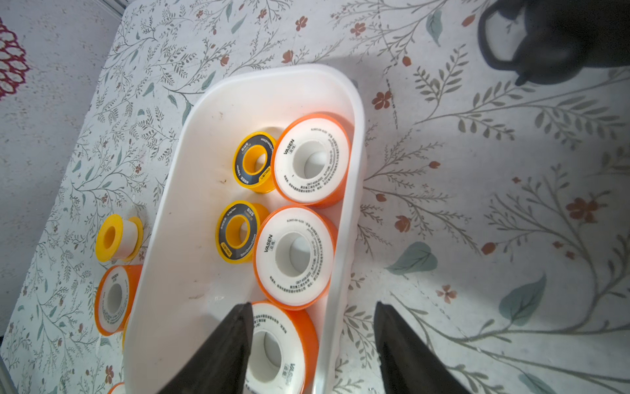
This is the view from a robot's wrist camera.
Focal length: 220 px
What's the additional depth of pixel (86, 343) compared with pixel (549, 39)? Tell me briefly.
The front-to-back separation from pixel (549, 39) back to pixel (86, 343) is 17 centimetres.
Is pixel (63, 143) nearer to the camera than pixel (262, 323), or the other way round? Tell me briefly.
Out of pixel (262, 323) and pixel (63, 143), closest to the camera is pixel (262, 323).
Measured from the camera, is pixel (227, 106) farther than pixel (419, 235)? True or false?
True.
Give me the depth of pixel (330, 81). Tell me briefly.
The distance between the lens and pixel (330, 81) is 15 centimetres.
